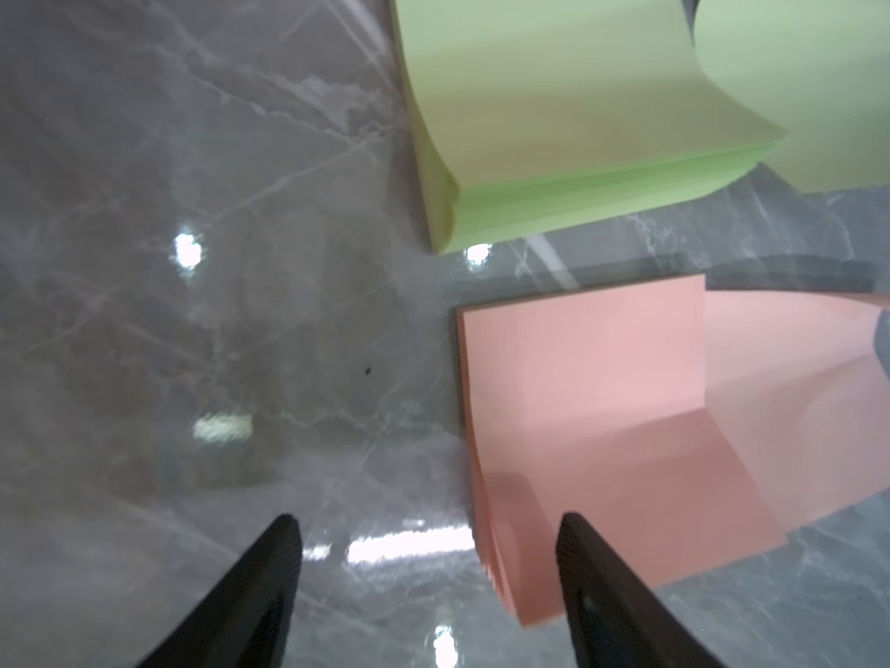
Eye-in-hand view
the loose pink page at (823,396) separation from fingertips (metres) = 0.144
forward reach from fingertips to the curled green page at (860,78) (metres) = 0.072
the curled green page at (860,78) L/R of the fingertips = right
wrist frame vert delta from the gripper's centerline to the curled green page at (860,78) (metres) = up 0.095
